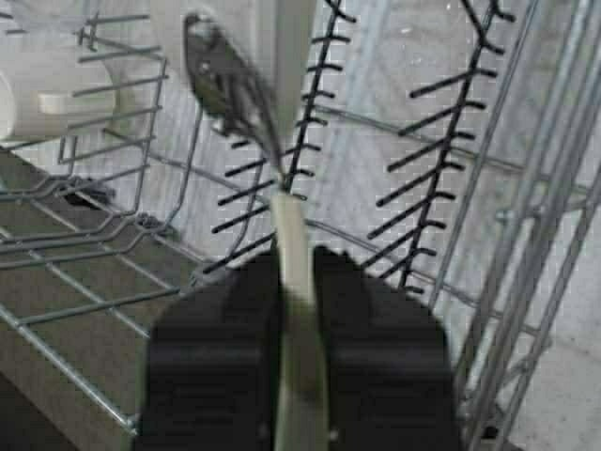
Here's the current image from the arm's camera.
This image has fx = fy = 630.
Operator: Report the depth value at the point at (x=524, y=38).
1: 1.207m
2: 0.620m
3: 0.318m
Robot: 3: 0.318m
Operator: Give me the difference in range between the point at (x=55, y=132) and the point at (x=539, y=379), the first being farther.
1: 0.276m
2: 0.146m
Robot: 2: 0.146m
Operator: From where this photo was taken, how far away is the point at (x=331, y=58)?
1: 0.227m
2: 0.413m
Robot: 2: 0.413m
Operator: How far is the point at (x=146, y=38) from where the picture was taken?
1: 0.112m
2: 0.518m
3: 0.187m
4: 0.311m
Robot: 2: 0.518m
